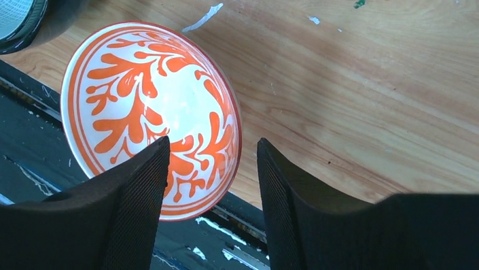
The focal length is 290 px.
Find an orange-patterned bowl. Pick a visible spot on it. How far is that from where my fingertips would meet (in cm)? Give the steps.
Where the fingertips would meet: pixel (212, 143), depth ≈ 14.9 cm
Orange-patterned bowl: pixel (145, 91), depth ≈ 20.4 cm
Ahead = object depth − fingertip depth = 20.4 − 14.9 = 5.5 cm
Right of the fingertips ≈ -4.9 cm
Down from the fingertips ≈ -2.9 cm
Distance = √(ahead² + right² + down²) = √(5.5² + (-4.9)² + (-2.9)²) = 7.9 cm
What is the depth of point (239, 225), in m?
0.235
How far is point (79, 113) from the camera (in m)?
0.184
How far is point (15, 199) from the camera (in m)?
0.312
